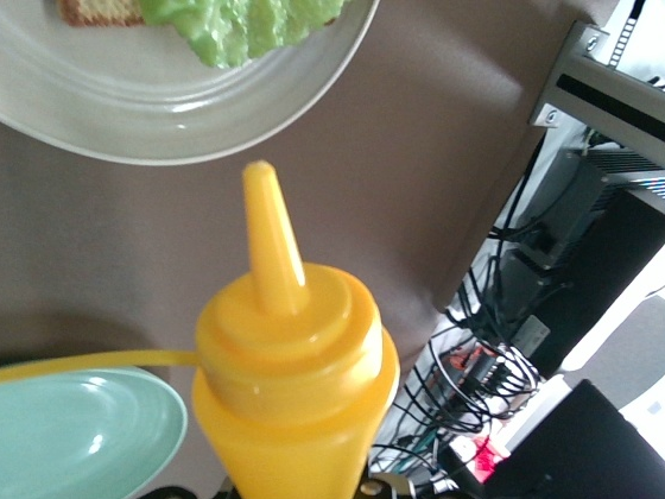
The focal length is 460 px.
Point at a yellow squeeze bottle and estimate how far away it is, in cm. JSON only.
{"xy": [295, 386], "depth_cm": 8.3}
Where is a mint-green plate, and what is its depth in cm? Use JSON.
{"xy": [70, 442], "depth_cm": 33.5}
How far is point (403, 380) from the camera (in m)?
0.632
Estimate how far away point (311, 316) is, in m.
0.088
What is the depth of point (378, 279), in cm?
43.5
